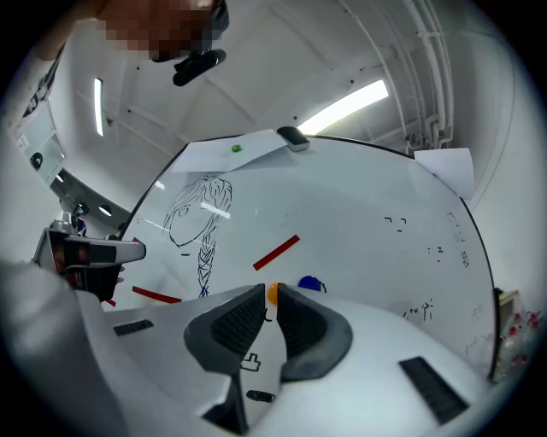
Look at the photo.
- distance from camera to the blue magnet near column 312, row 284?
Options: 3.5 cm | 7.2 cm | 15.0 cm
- 15.0 cm
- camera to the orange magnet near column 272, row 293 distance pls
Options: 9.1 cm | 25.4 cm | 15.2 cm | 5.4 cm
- 15.2 cm
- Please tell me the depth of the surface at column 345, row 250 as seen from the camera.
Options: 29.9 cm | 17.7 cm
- 17.7 cm
